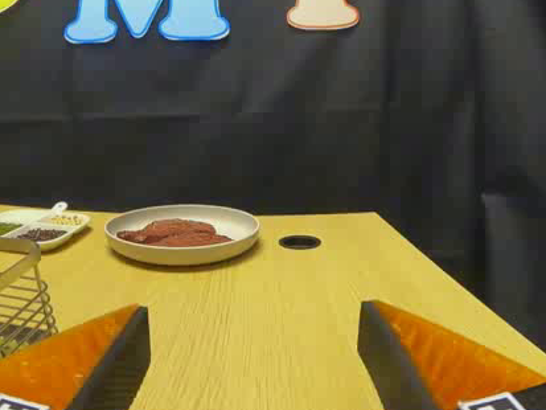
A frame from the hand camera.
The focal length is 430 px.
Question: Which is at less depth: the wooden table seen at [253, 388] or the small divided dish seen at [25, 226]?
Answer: It's the wooden table.

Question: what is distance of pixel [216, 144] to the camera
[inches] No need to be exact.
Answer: Roughly 34 in.

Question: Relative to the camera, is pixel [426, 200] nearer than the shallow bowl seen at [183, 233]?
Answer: Nope.

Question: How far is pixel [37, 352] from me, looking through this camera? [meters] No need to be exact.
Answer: I'd estimate 0.11 m.

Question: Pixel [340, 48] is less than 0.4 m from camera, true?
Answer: Nope.

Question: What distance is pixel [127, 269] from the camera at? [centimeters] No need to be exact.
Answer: 46 cm, roughly.

